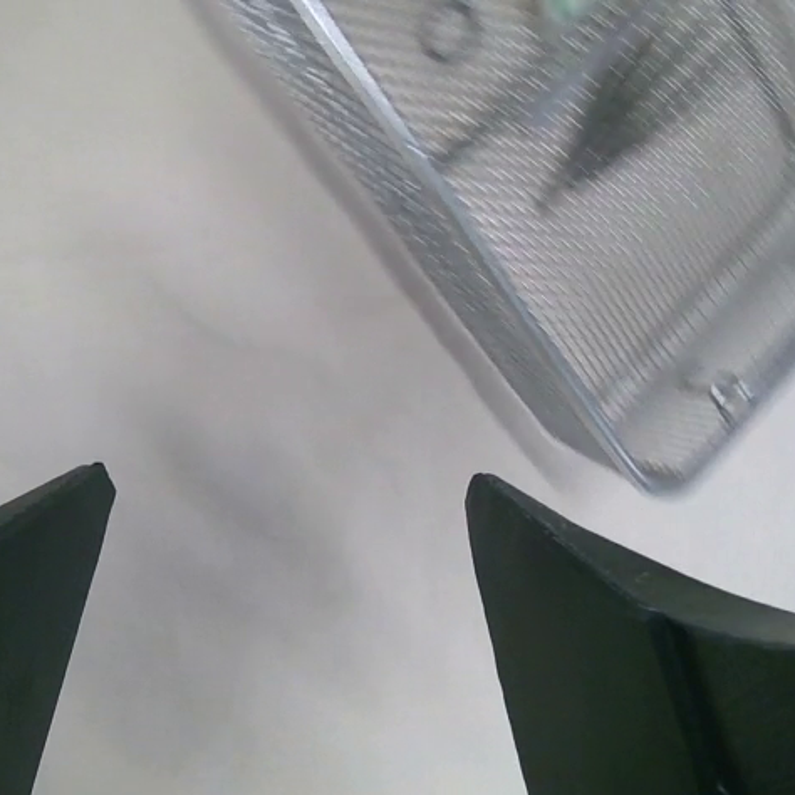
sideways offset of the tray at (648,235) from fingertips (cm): right: 18.1
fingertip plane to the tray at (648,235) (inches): 8.2
